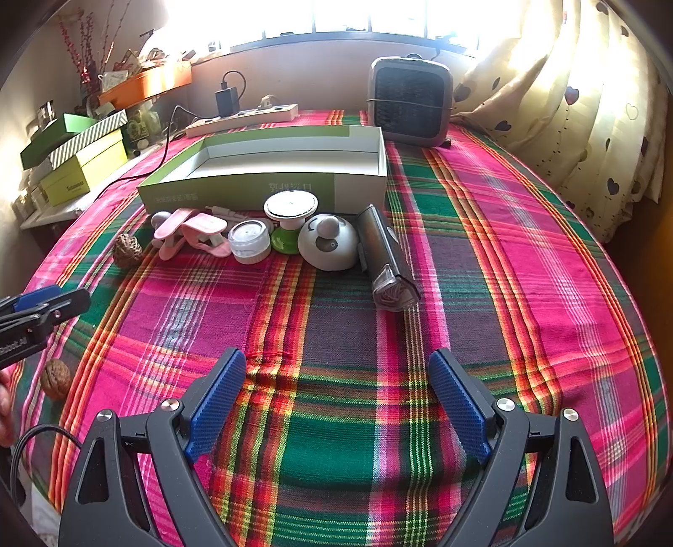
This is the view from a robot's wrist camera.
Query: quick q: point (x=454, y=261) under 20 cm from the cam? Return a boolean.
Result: True
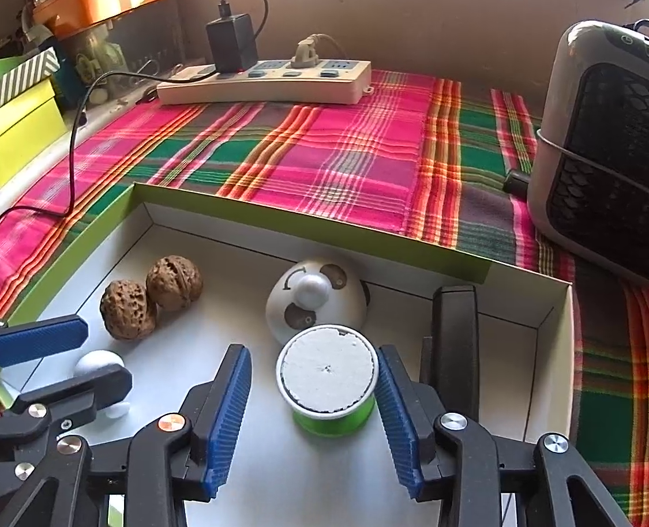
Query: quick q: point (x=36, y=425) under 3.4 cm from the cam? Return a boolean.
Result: False
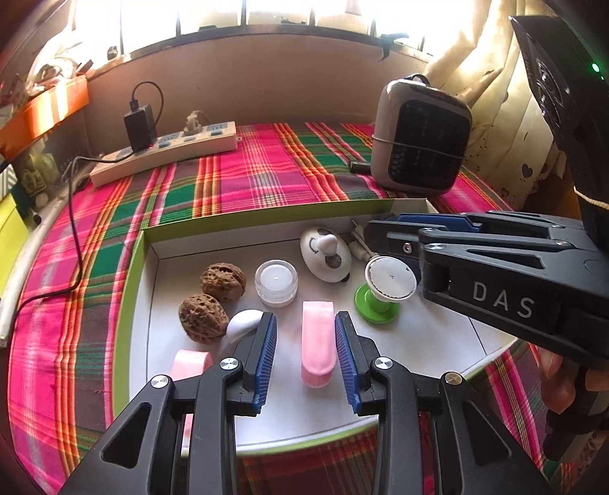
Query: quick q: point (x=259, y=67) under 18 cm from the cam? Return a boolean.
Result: False
